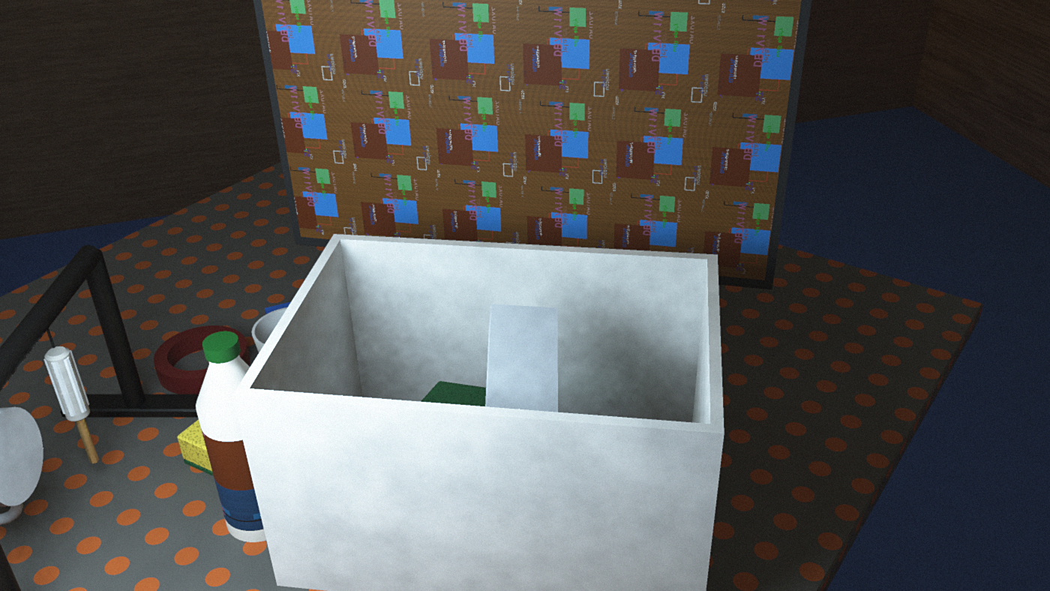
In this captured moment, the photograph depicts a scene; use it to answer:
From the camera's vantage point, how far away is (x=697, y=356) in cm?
99.1

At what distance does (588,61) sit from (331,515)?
488 millimetres

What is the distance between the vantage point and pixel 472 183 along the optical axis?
1055 mm

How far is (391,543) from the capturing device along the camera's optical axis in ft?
2.745

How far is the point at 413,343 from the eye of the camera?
103.4cm

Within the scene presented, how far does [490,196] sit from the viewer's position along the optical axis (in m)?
1.059

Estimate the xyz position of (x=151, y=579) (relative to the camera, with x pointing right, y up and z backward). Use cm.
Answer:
(-34.3, -26.0, -89.9)

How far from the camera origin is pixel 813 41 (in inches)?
147.30

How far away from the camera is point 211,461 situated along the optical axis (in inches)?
35.15

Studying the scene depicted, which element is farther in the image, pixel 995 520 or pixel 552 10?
pixel 995 520

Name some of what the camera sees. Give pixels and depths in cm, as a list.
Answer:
- monitor [540,121]: 99.9 cm

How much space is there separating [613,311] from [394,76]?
32.9 cm

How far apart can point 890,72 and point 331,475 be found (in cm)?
366.0

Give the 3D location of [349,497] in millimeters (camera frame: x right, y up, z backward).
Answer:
(-145, -168, -814)

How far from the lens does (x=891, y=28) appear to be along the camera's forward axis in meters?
3.811

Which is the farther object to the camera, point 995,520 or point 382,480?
point 995,520

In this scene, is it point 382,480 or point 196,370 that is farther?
point 196,370

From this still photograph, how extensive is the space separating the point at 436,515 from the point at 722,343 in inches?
19.93
